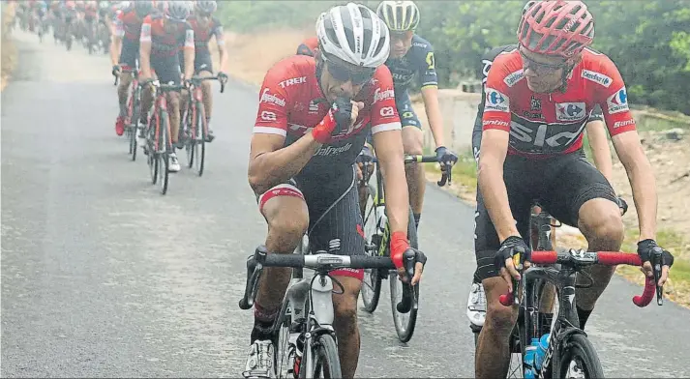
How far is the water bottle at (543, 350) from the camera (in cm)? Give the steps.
Edge pixels: (541, 335), (542, 370)
Real span ≈ 15.1 cm
Apparent span = √((542 − 541)² + (370 − 335)²) = 35 px
Focal length ≈ 1130 px
Depth = focal length × real span / apparent span = 1130 × 15.1 / 35 = 487.5 cm
